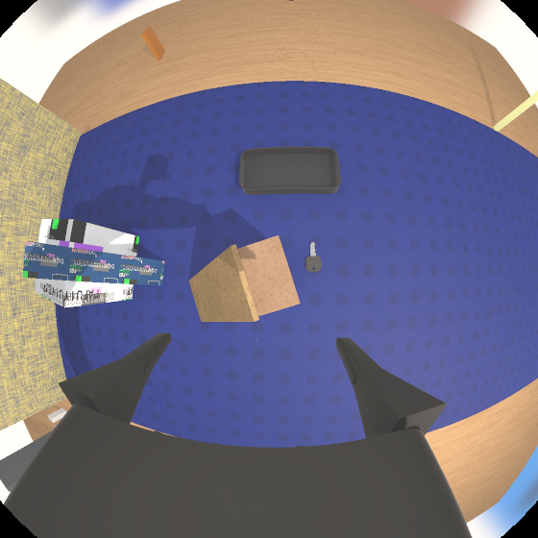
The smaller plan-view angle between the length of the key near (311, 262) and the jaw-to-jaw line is 89°.
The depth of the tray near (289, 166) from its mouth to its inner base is 18 mm.
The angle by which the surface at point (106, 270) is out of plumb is 22°.
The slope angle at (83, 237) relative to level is 90°.
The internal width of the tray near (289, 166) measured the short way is 70 mm.
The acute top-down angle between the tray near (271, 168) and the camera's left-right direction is 0°.
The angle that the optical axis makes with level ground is 85°.
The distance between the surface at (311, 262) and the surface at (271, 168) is 164 mm.
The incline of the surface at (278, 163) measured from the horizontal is 0°.
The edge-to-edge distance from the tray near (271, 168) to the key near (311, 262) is 77 mm.
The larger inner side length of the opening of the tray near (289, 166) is 149 mm.
